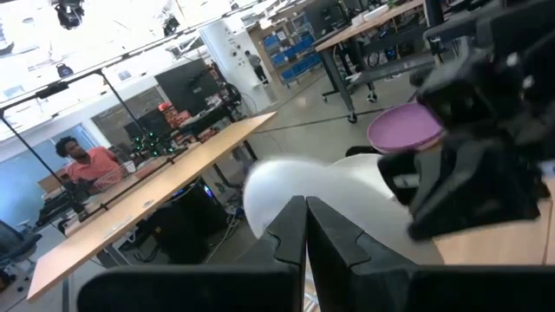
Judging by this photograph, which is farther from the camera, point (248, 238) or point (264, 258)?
point (248, 238)

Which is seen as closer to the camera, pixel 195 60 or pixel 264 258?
pixel 264 258

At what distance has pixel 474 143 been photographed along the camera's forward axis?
0.637 feet

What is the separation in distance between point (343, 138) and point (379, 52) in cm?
117.9

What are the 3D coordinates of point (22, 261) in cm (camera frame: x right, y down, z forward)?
(-349.0, 139.2, 376.7)

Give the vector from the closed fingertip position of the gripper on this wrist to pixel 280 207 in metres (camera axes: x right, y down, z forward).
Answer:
(-0.010, 0.018, 0.106)

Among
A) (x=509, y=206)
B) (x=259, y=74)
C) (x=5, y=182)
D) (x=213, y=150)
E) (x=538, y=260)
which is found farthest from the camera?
(x=259, y=74)

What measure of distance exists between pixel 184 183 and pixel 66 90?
5.956 feet

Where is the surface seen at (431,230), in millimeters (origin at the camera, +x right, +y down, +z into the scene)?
(97, 46, 179)

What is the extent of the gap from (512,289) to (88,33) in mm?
4957

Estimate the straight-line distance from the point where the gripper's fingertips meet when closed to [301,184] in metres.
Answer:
0.09

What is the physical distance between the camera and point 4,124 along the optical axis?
2.40 metres

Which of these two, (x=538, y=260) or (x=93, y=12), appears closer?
(x=538, y=260)

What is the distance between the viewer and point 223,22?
17.193ft

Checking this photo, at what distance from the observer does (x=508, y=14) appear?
0.20m

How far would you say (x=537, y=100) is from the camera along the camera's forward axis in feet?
0.64

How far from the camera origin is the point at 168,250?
7.059 feet

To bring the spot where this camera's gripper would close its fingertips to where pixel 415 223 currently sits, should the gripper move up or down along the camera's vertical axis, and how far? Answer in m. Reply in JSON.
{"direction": "down", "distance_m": 0.022}

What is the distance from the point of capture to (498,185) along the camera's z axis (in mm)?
181

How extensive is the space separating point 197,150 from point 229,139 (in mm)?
393

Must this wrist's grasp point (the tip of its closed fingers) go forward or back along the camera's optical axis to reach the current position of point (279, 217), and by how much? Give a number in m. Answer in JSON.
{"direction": "back", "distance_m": 0.026}

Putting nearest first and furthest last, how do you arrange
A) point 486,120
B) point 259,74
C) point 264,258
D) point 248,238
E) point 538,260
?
point 264,258 < point 486,120 < point 538,260 < point 248,238 < point 259,74

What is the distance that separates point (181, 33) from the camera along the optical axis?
4.71m

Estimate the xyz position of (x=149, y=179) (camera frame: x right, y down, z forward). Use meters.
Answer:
(-1.058, 0.173, 2.271)

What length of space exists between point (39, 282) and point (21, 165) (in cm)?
310.7

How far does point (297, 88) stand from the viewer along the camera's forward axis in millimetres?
5966

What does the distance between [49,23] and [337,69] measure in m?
3.68
